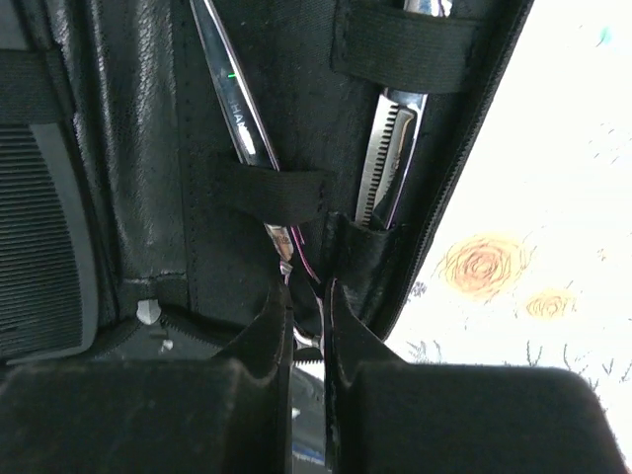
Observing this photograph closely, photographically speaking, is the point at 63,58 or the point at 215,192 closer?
the point at 63,58

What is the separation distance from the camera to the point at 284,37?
10.3 cm

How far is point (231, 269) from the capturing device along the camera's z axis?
154 mm

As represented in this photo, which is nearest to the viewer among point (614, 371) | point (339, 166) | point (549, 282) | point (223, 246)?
point (339, 166)

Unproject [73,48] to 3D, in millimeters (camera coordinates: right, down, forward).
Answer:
(-67, -53, 106)

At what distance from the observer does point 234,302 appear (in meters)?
0.165

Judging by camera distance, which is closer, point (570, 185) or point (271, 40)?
point (271, 40)

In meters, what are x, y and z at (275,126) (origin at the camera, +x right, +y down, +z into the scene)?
(-0.012, -0.034, 0.116)

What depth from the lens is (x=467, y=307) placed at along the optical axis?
0.178 metres

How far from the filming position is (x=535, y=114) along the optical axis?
0.123 metres

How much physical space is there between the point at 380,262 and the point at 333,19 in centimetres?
7.6

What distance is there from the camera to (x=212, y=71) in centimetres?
10.7

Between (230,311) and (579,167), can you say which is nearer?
(579,167)

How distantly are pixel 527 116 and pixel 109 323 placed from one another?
18.3 cm

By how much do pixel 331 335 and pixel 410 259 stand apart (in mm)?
55

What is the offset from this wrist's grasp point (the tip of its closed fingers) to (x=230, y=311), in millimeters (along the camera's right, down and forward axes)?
(-36, 11, 19)

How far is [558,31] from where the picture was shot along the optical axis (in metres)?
0.108

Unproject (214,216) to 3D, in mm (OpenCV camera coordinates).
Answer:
(-36, -9, 139)

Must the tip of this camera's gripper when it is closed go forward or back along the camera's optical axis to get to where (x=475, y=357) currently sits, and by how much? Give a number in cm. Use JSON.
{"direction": "forward", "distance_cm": 5.2}

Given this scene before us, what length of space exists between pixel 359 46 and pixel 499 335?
0.153 m

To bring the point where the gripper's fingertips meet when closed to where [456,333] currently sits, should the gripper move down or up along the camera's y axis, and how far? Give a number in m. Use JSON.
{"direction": "down", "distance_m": 0.026}

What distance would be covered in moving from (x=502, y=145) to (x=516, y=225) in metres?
0.036

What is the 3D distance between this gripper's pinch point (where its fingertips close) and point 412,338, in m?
0.071

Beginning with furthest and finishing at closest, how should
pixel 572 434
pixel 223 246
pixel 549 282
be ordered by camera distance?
pixel 549 282, pixel 223 246, pixel 572 434

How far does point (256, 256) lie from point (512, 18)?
0.358 ft

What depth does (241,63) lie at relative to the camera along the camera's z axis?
106 mm

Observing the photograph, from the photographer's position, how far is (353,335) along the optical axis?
92 mm
